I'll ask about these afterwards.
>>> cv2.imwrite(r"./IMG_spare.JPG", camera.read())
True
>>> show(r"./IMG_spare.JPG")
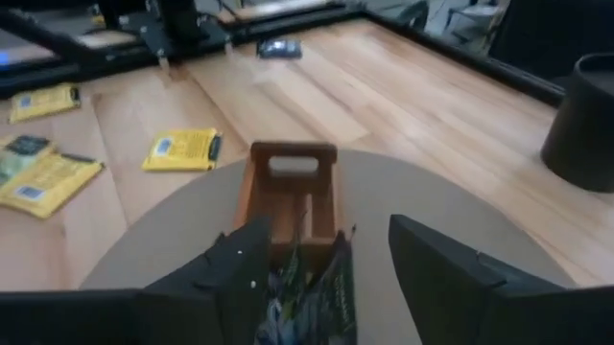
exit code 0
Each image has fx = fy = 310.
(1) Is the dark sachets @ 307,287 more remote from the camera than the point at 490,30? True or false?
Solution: False.
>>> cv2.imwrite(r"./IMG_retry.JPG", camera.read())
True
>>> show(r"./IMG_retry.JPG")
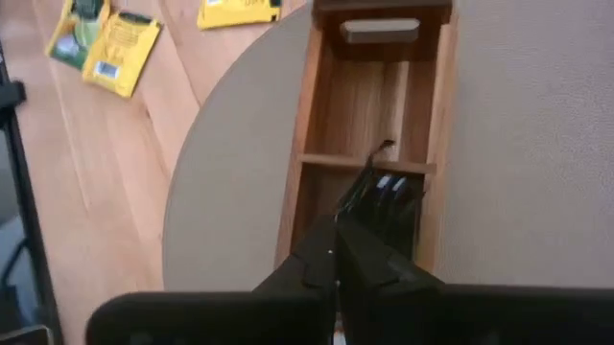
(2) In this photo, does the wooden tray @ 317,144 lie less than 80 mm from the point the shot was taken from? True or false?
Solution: False.
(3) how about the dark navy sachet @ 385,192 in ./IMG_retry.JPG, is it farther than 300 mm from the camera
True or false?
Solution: False.
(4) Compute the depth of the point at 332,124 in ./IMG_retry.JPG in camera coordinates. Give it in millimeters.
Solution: 202 mm.
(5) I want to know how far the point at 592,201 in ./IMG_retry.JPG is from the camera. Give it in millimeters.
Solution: 167 mm.
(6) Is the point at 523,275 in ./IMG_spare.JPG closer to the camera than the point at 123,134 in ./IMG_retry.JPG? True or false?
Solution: True.
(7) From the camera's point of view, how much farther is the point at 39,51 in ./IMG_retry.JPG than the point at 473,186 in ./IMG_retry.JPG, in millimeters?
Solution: 141 mm.
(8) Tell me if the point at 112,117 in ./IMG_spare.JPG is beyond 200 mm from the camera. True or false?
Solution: True.
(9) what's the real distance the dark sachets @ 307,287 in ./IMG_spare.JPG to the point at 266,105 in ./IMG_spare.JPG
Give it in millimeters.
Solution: 269 mm.
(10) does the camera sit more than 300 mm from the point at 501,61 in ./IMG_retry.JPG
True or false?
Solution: False.
